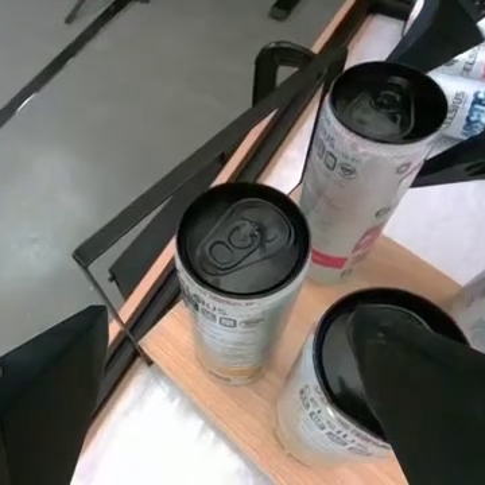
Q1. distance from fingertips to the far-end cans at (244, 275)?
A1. Looks like 60 millimeters.

